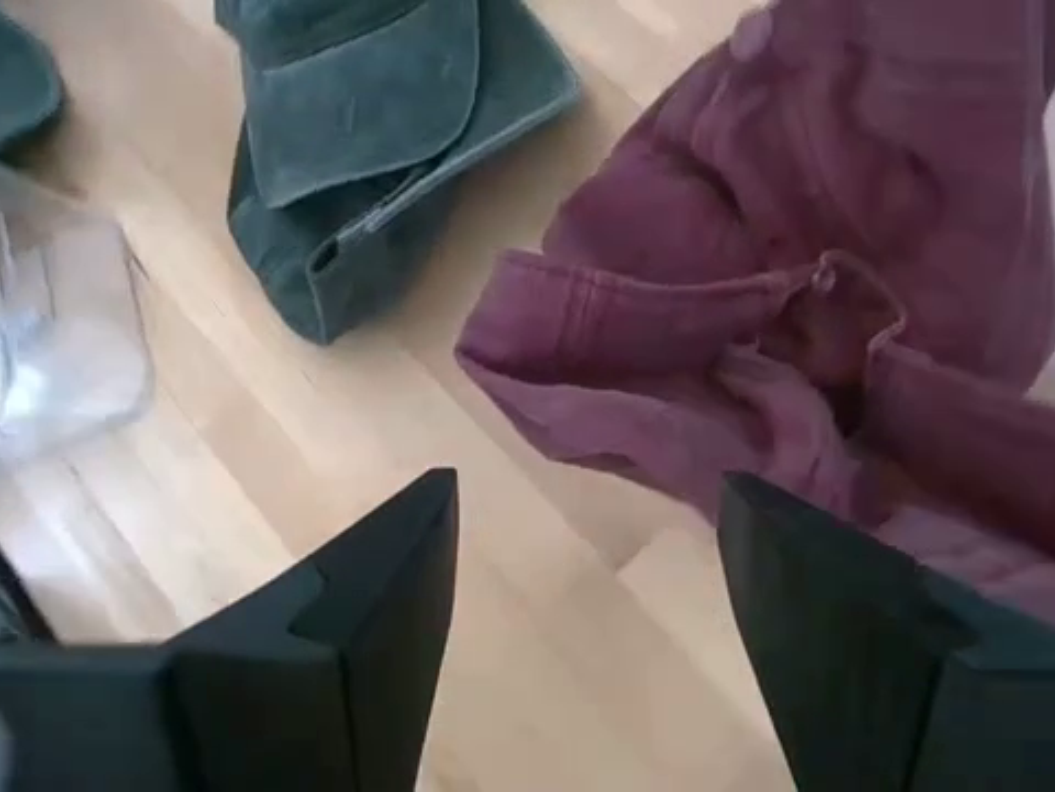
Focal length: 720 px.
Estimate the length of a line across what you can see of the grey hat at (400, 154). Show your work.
True size ≈ 22.8 cm
Opposite edges: (242, 253), (561, 55)
Size in the image = sqrt((561 - 242)^2 + (253 - 55)^2) = 375 px
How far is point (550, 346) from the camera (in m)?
0.211
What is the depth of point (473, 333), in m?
0.212
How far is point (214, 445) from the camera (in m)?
0.458
